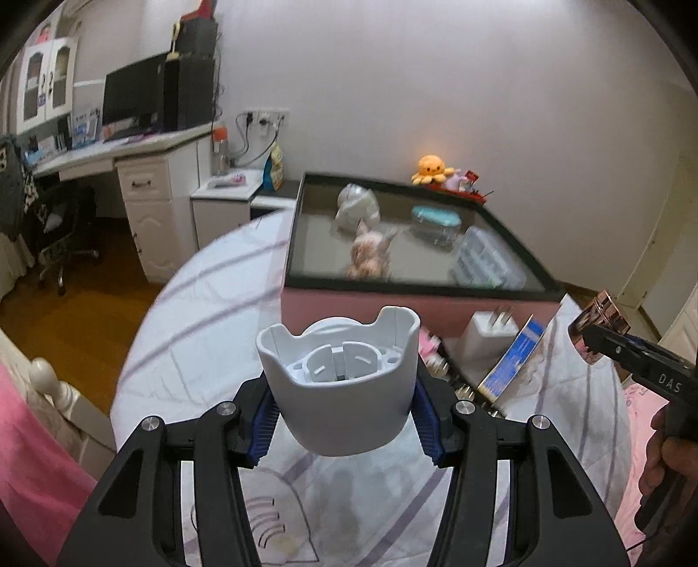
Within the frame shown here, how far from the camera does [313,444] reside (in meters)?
0.09

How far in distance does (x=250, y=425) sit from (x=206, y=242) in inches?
52.23

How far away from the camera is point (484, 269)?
24.3 cm

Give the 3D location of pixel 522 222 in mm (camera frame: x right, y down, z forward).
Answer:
(1195, -427, 1445)

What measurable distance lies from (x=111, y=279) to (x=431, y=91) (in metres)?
2.02

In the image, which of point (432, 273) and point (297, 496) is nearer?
point (297, 496)

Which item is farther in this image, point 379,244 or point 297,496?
point 379,244

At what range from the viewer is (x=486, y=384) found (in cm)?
17.6

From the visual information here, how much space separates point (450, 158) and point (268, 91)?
1024mm

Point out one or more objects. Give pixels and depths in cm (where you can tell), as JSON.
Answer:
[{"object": "pink box", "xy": [349, 305], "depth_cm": 18.9}, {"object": "clear plastic case", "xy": [484, 257]}, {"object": "teal-lidded container", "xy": [436, 223], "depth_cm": 33.5}, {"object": "small doll", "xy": [371, 253], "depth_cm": 23.3}, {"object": "white plush", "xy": [358, 205], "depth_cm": 31.4}, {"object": "white cup-shaped holder", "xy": [345, 384], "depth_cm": 7.2}]

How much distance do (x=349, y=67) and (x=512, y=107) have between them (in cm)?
90.8

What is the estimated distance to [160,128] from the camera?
84.9cm

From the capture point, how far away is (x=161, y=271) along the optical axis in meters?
1.14

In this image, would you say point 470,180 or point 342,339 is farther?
point 470,180

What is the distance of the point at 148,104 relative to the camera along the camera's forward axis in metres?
0.88

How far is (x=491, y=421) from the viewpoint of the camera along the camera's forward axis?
0.213 feet

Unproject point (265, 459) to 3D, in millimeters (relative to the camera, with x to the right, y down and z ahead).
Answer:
(-44, 99, 127)

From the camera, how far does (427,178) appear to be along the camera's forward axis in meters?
1.17
